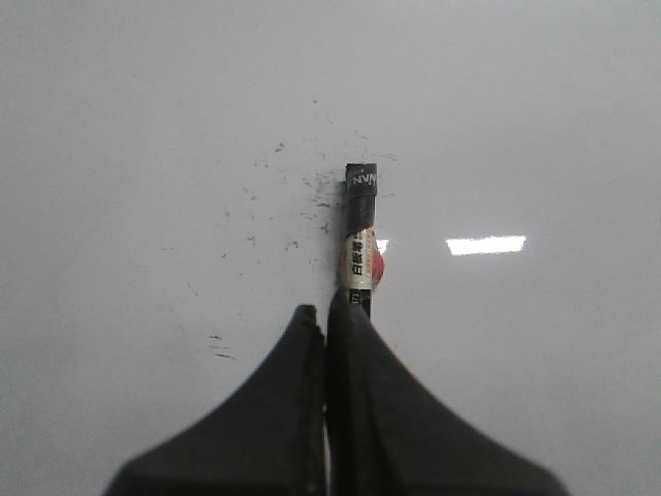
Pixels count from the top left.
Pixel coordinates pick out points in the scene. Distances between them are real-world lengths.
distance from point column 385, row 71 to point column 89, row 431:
12.5 in
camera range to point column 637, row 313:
13.6 in
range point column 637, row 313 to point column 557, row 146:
4.9 in
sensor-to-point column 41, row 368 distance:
13.5 in
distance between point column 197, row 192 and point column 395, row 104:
6.0 in
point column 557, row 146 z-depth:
14.1 in
